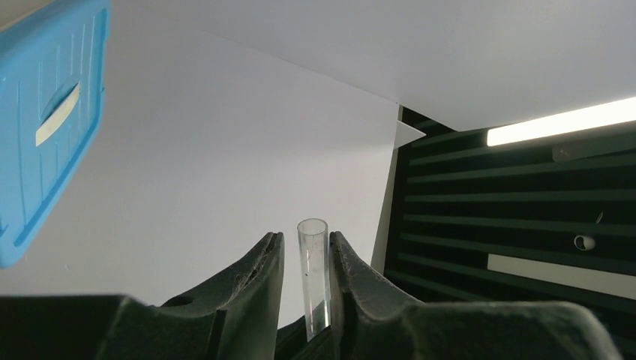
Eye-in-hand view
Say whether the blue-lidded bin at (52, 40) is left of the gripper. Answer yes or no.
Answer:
Yes.
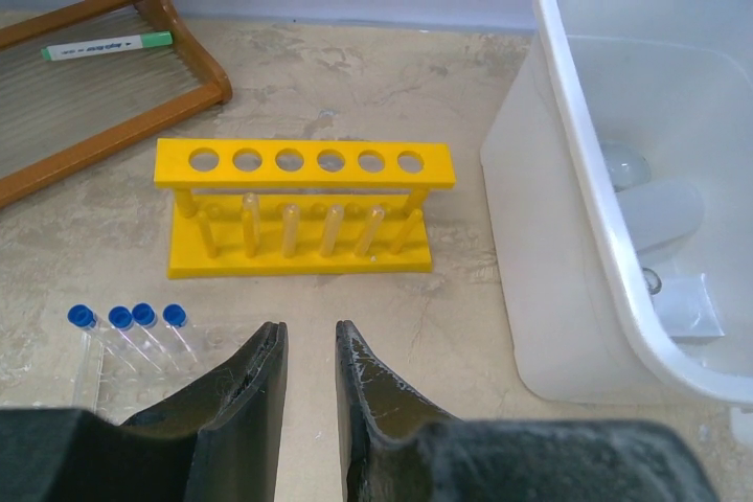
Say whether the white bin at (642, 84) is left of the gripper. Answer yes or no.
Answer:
No.
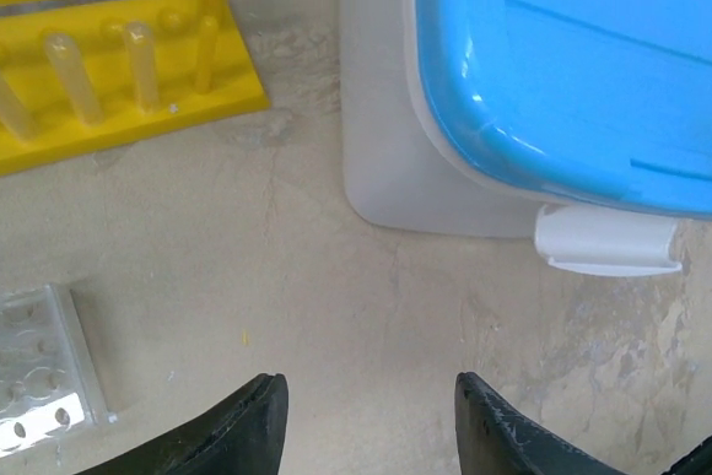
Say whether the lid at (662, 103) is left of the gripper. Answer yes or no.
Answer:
No.
